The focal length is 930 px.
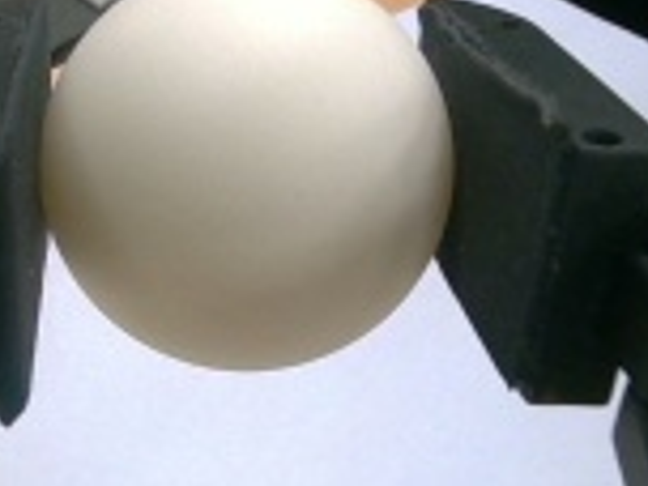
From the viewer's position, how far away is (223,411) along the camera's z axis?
1.225ft

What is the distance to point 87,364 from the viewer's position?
0.376m

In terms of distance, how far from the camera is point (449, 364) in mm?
415

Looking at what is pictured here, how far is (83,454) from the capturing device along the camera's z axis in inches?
13.64

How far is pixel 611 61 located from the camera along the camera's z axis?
2.083ft

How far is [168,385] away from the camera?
0.377 meters

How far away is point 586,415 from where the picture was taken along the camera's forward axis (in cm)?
40.9

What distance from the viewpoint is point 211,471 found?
35.2 centimetres

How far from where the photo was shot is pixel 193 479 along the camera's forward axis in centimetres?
34.8
